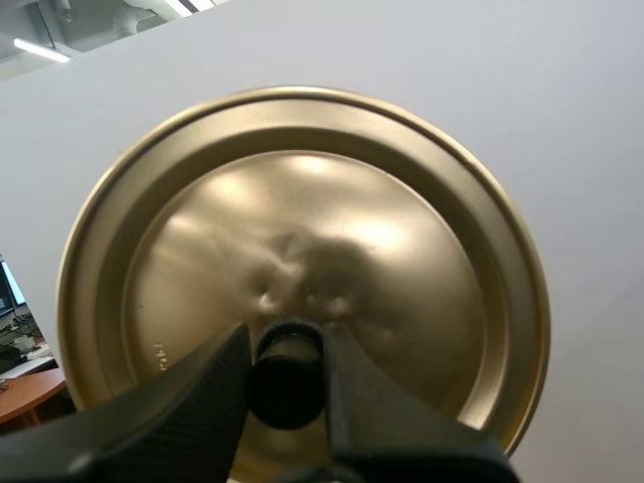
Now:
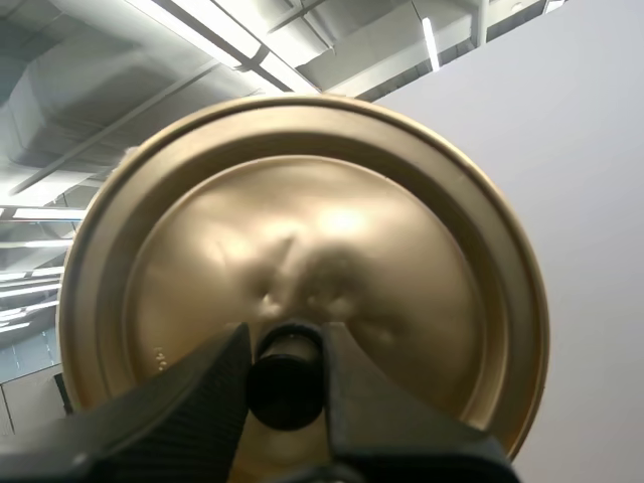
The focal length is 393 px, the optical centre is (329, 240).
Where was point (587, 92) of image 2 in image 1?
[479, 20]
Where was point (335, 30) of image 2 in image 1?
out of view
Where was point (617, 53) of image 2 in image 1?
out of view
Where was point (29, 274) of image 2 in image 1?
out of view
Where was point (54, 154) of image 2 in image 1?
out of view
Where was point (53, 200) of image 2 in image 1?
out of view
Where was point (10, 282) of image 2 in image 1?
out of view
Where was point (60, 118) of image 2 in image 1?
out of view
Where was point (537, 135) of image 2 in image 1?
[426, 60]
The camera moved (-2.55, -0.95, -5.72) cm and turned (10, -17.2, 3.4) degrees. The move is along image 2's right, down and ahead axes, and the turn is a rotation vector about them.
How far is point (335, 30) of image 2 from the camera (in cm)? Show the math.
In image 1: out of view, so can't triangulate
Estimated depth ≈ 287.1 cm
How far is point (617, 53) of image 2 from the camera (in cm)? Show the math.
In image 1: out of view, so can't triangulate
Estimated depth ≈ 45.5 cm
